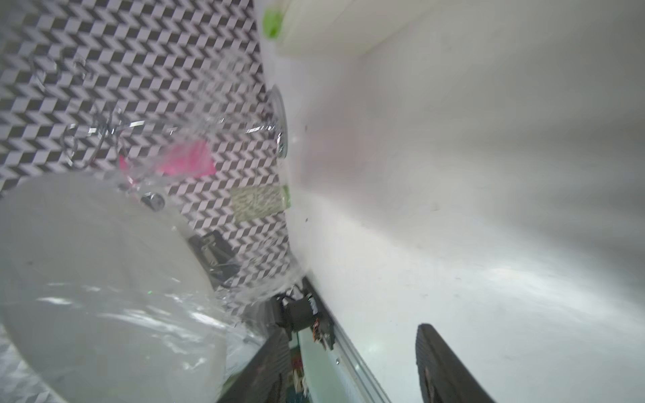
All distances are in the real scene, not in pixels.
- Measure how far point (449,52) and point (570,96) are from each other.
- Approximately 2.5 inches
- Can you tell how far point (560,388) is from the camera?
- Approximately 4.3 inches
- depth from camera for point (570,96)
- Approximately 3.5 inches
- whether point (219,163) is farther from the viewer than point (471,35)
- Yep
